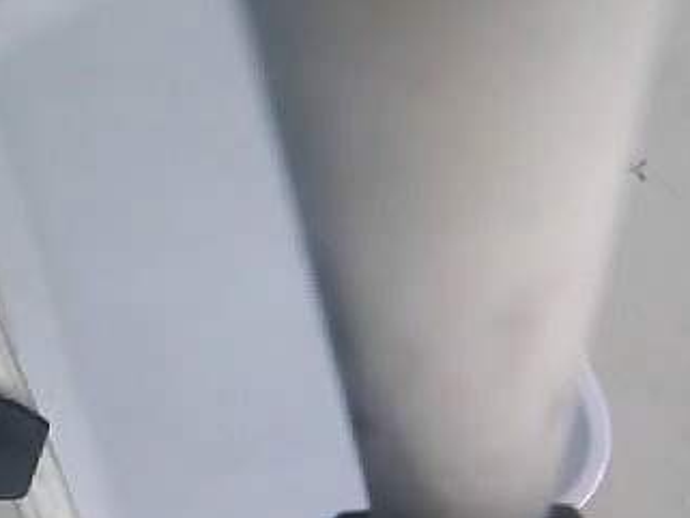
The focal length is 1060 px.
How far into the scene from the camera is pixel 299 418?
0.361 m

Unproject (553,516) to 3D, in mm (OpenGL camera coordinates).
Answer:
(22, -27, -109)

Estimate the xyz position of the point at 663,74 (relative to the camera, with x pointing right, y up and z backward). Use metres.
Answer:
(0.101, 0.059, -0.332)

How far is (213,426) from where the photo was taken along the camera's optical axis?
373mm

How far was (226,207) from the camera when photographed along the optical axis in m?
0.384

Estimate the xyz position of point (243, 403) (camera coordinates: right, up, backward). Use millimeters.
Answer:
(-35, -50, -370)

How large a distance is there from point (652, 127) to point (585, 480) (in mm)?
113

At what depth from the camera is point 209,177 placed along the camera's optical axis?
38.9cm

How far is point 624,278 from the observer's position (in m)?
0.326

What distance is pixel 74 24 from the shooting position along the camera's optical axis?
1.383 feet

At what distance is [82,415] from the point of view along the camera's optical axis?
0.393 metres

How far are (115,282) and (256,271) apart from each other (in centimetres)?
5.7

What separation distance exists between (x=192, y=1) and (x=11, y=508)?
0.649 ft

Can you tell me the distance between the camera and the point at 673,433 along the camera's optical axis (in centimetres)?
31.3

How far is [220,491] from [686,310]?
0.553 feet

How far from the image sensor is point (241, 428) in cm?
36.9

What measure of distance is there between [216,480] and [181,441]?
19 millimetres
